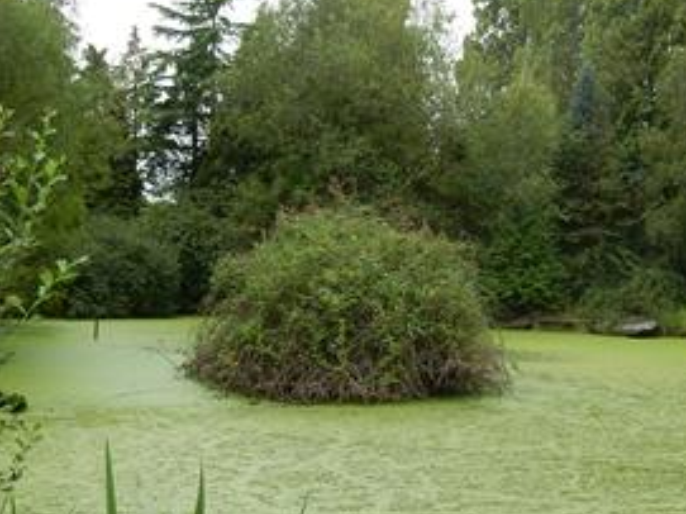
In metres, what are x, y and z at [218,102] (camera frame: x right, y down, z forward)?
(-2.32, -2.99, 22.17)

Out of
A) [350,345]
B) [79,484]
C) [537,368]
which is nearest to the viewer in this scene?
[79,484]

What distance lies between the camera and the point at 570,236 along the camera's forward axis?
2022 cm

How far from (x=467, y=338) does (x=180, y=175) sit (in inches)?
626

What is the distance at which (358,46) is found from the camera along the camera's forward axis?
19.5 m

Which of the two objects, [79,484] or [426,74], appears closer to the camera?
[79,484]

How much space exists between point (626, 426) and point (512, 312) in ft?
38.4

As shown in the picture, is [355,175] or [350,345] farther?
[355,175]

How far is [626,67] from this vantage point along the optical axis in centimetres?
2261

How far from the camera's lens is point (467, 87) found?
20281 millimetres

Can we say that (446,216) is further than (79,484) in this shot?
Yes

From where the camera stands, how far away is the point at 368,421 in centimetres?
760

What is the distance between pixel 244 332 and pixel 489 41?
21.7 metres

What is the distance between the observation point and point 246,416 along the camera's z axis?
769 centimetres

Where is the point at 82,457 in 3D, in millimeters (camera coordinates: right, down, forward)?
(-1327, 1044, 5991)

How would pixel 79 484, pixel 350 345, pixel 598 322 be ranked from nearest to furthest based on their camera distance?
pixel 79 484, pixel 350 345, pixel 598 322

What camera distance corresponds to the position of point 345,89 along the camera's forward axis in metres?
19.6

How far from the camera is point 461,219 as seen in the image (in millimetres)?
19993

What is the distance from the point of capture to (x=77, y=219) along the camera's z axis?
654 inches

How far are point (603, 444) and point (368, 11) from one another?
48.3ft

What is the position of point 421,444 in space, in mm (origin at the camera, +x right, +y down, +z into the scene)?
(476, 1131, 6611)

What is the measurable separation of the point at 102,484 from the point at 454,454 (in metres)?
1.97

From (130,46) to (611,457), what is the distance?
23157 mm
